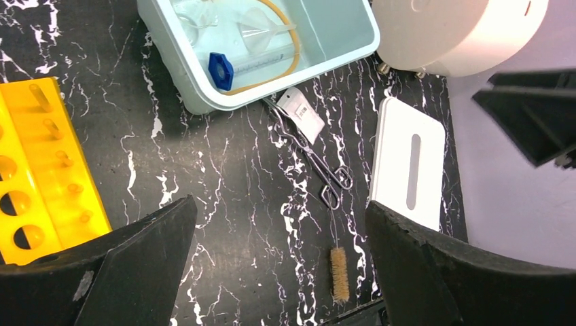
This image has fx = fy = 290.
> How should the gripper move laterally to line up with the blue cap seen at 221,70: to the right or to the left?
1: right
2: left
2
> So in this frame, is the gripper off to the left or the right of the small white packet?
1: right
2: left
2
